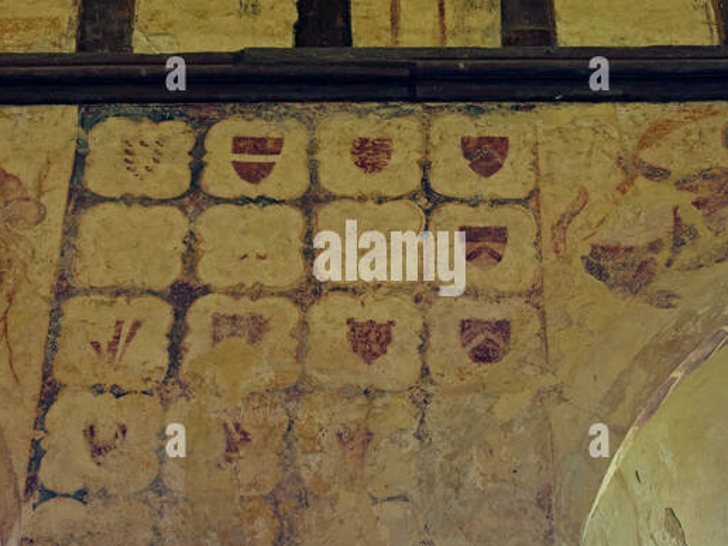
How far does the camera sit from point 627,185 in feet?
16.8

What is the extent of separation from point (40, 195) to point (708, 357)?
6.57 feet

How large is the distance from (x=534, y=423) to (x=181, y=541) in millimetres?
981

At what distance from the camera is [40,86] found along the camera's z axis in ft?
17.7

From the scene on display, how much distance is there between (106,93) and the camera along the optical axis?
537 centimetres

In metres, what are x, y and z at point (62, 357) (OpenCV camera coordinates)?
(-0.83, 0.23, 4.78)

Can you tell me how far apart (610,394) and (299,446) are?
0.85 meters

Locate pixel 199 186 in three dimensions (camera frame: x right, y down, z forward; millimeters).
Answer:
(-485, -253, 5150)

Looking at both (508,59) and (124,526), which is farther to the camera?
(508,59)

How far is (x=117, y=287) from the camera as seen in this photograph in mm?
4937

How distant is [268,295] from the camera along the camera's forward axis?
4915 mm

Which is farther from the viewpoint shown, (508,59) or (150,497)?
(508,59)

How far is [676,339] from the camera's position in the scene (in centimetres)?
478

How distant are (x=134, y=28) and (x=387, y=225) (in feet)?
3.73

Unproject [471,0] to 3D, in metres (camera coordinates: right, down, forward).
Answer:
(0.34, -0.87, 5.57)

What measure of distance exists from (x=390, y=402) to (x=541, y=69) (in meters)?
1.26

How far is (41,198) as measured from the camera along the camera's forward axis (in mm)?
5133

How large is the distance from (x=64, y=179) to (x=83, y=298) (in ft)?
1.46

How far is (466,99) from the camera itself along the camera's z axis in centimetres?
533

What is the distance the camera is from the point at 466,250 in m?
4.98

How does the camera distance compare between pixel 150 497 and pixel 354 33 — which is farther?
pixel 354 33
